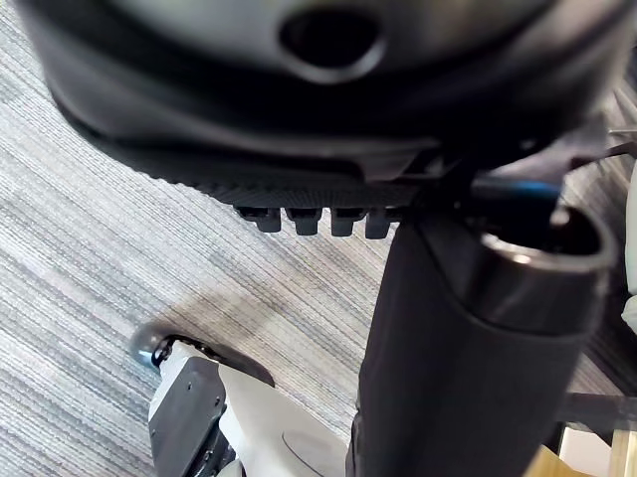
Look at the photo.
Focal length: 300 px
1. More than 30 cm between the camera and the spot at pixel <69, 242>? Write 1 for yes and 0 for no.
1
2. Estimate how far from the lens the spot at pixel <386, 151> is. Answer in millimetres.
43 mm
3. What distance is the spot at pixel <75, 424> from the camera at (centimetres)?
34.2 cm
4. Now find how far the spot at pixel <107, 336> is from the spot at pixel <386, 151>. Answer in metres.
0.445 m
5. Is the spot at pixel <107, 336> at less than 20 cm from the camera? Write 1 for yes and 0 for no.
0
